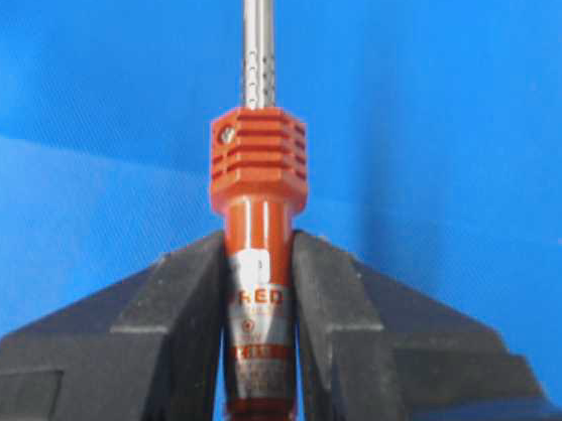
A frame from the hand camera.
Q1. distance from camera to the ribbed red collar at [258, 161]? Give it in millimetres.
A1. 148

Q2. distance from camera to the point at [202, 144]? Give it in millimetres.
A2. 231

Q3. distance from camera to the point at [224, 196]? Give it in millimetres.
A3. 153

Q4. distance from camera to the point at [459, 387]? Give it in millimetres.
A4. 72

